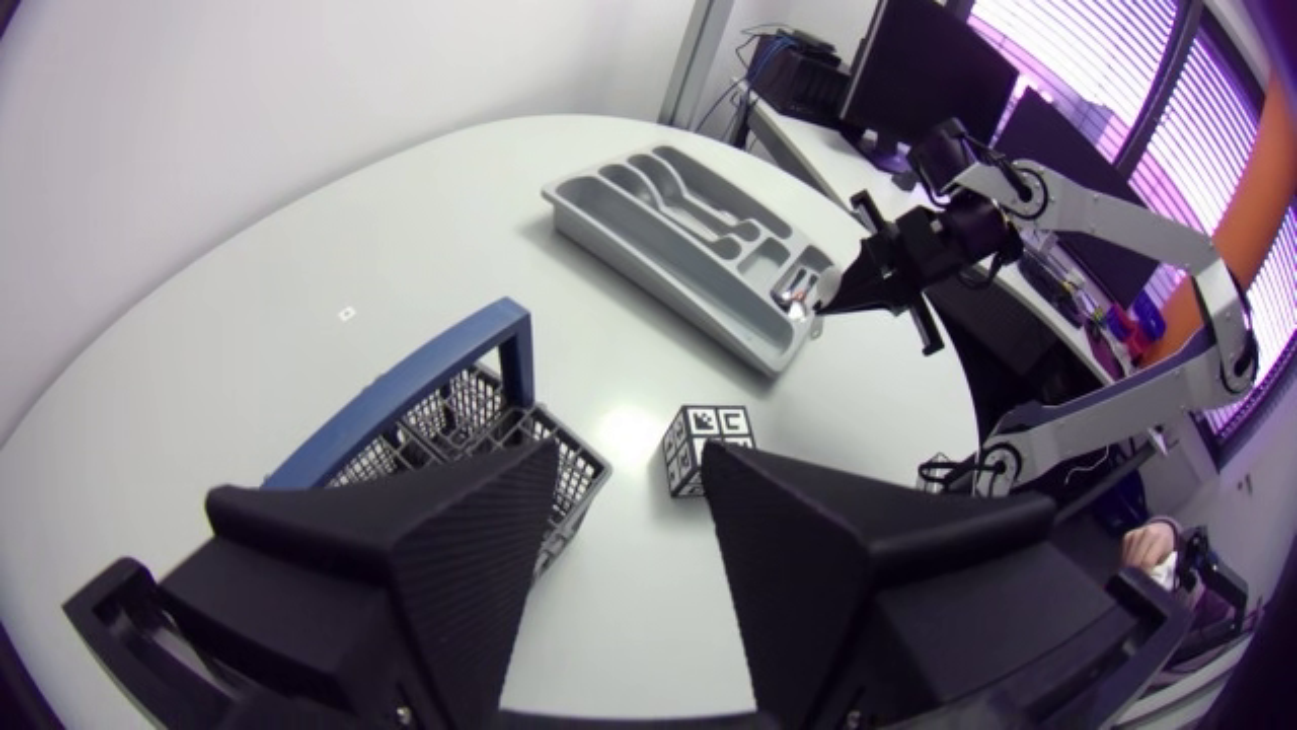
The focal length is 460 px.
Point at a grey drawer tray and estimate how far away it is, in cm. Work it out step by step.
Pixel: (645, 226)
Edge pixels: (593, 170), (812, 323)
Size in the image = √((812 − 593)² + (323 − 170)²) = 267 px
Actual size ≈ 35.8 cm
Depth = focal length × actual size ÷ size in the image = 460 × 35.8 ÷ 267 = 61.7 cm
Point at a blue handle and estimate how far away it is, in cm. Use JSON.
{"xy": [497, 327], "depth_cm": 19.5}
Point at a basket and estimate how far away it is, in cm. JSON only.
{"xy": [442, 412], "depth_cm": 26.1}
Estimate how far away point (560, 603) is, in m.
0.301
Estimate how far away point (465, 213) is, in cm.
57.2
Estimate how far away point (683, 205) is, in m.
0.679
